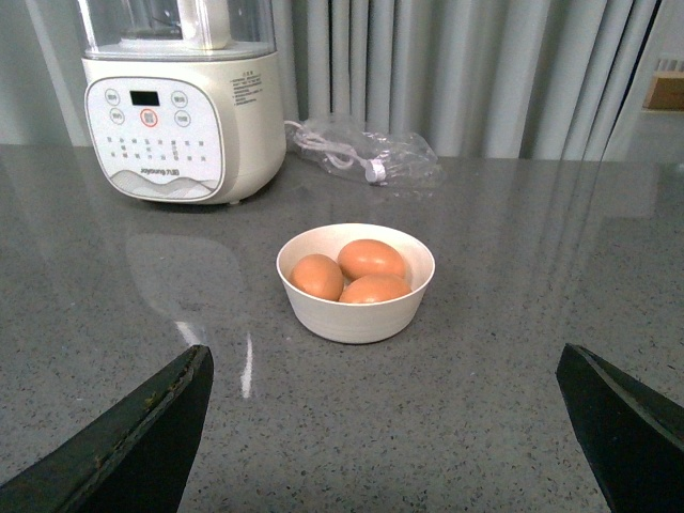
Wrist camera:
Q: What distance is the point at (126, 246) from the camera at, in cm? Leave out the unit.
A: 43.2
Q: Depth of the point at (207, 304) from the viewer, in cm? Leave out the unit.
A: 35.0
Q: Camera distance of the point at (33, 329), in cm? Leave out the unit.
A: 32.0
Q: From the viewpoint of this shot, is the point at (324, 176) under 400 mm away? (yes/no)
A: no
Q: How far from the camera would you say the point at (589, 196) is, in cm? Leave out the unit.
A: 56.2
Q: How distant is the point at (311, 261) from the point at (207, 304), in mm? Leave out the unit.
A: 97
